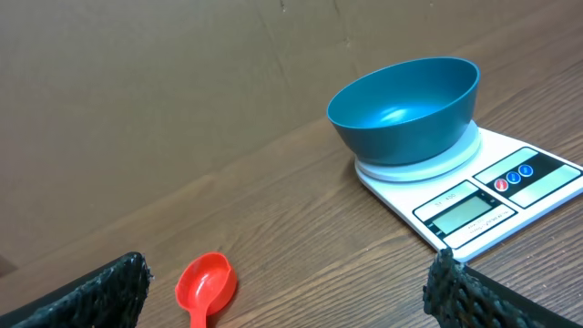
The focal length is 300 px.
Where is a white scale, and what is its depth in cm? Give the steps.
Position in the image: (468, 196)
Opposite edges: (399, 214), (565, 159)
Size in pixels = sqrt((565 - 399)^2 + (214 - 159)^2) = 175 px
Physical size: about 16.0 cm
Distance from the camera = focal length * physical size / size in pixels = 300 * 16.0 / 175 = 27.4 cm
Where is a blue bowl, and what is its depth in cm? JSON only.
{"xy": [402, 112], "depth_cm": 40.6}
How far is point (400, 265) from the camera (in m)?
0.271
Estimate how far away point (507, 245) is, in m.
0.247
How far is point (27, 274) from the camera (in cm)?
55.6
